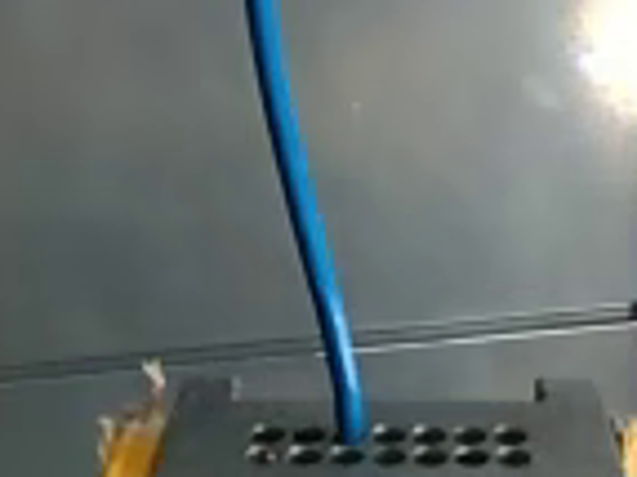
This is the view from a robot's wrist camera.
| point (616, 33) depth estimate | 23cm. |
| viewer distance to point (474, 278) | 23cm. |
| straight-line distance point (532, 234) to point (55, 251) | 8cm. |
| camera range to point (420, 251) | 23cm. |
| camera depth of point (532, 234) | 23cm. |
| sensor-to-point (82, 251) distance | 22cm. |
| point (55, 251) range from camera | 22cm. |
